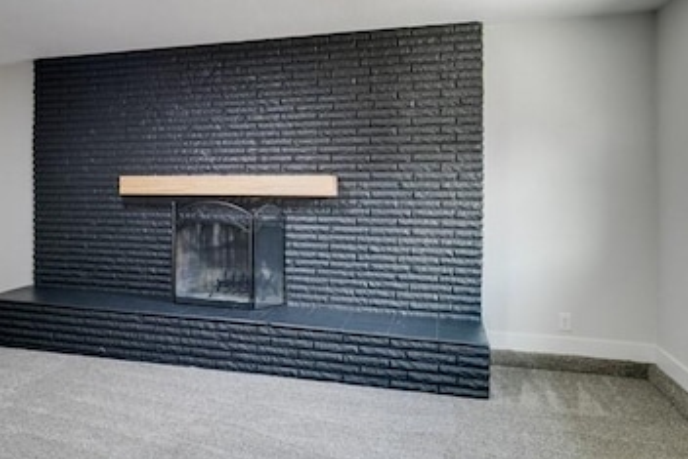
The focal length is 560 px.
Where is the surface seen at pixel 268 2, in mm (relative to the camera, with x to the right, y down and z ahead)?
(-458, -1360, 3223)

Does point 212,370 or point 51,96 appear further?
point 51,96

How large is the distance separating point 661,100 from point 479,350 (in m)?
1.91

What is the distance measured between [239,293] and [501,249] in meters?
1.89

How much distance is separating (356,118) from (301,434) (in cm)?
221

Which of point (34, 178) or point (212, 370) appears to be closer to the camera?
point (212, 370)

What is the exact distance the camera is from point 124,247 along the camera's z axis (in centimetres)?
445

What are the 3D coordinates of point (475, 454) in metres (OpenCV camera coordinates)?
(0.58, 1.03, 2.84)

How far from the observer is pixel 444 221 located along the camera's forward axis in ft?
13.4

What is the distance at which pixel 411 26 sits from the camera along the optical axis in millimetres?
3931

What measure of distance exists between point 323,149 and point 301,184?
0.33 m

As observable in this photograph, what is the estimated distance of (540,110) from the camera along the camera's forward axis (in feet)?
13.1

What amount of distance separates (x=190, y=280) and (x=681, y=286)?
10.4 ft

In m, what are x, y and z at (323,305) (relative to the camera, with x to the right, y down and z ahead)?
(-0.18, 0.55, 4.21)

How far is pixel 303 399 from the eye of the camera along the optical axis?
336 centimetres

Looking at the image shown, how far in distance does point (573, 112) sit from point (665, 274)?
1.13 metres

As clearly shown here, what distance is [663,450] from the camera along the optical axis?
2.99 m

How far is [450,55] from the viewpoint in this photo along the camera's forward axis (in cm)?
395

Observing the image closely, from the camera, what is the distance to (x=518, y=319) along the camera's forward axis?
4.16 m

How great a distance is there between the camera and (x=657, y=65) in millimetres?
3809
